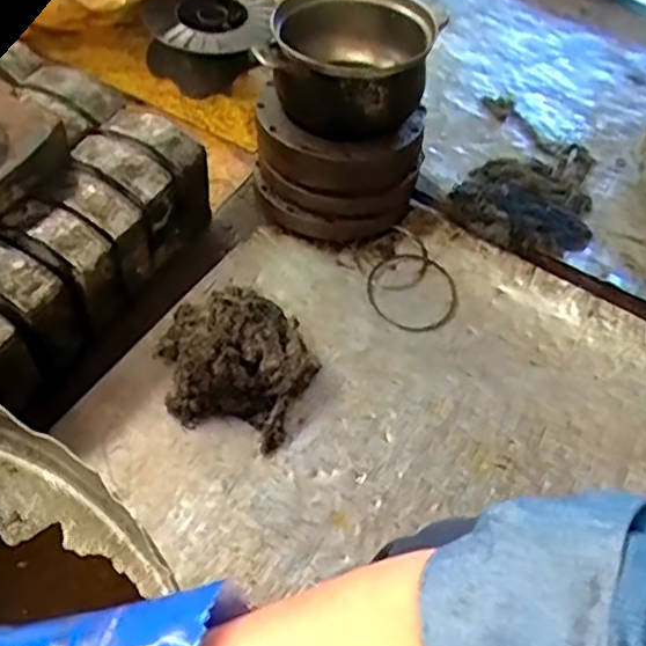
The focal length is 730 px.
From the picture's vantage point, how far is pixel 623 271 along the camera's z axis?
3.343 ft

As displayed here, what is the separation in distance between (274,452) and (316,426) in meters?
0.06

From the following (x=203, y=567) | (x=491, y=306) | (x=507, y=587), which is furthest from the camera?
(x=491, y=306)

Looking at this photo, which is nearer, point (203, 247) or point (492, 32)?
point (203, 247)

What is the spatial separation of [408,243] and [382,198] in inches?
2.88

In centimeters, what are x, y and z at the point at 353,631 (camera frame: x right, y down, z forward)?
(1.2, 11.9, 28.2)

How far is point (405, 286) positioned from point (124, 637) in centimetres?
75.3

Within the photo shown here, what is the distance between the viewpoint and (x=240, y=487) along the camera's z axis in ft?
2.78

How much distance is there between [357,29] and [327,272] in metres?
0.35

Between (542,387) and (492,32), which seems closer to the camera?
(542,387)

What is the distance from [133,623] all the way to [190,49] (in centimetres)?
117.5

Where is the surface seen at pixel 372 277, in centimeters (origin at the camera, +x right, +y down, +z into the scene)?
(6.8, -6.4, 101.7)

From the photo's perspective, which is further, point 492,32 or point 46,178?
point 492,32

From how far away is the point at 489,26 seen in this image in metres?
1.40

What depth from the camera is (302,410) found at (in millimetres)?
906

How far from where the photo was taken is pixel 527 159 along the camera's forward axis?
1.12m

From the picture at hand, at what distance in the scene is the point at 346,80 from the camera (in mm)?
924

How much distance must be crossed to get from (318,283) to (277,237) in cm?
9.9

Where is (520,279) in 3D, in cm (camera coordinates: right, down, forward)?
(26.0, -5.7, 97.0)

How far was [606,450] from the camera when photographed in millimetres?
900

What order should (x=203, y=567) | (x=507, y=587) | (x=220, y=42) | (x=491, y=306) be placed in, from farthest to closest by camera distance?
(x=220, y=42)
(x=491, y=306)
(x=203, y=567)
(x=507, y=587)

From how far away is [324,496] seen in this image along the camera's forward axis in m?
0.85

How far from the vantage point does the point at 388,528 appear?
0.84 metres
